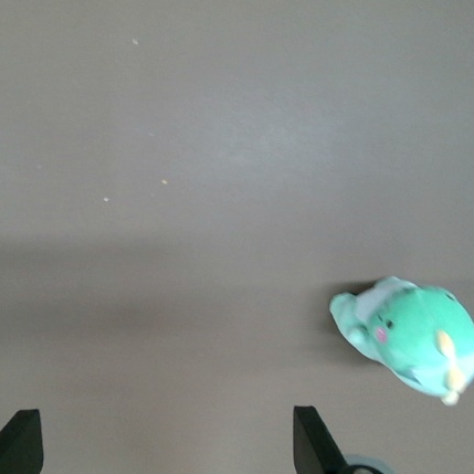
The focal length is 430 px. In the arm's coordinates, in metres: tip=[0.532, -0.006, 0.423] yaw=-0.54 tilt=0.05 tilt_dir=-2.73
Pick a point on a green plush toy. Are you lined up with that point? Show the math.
Green plush toy: pixel (410, 327)
Where the gripper would land: (193, 255)
Error right in the picture ≈ 0.218 m
Error up in the picture ≈ -0.051 m
Picture right, in the arm's axes = (cos(yaw), sin(yaw)) = (cos(-0.54), sin(-0.54)) = (0.858, -0.514)
Picture up, in the arm's axes = (-sin(yaw), cos(yaw)) = (0.514, 0.858)
Move = error right × picture right + error up × picture up = 0.218 × (0.858, -0.514) + (-0.051) × (0.514, 0.858) = (0.161, -0.156) m
New position = tip + move = (0.532, -0.006) + (0.161, -0.156) = (0.693, -0.162) m
Length of the move = √(0.161² + (-0.156)²) = 0.224 m
Lined up (within 0.02 m)? 0.224 ≥ 0.02, so no
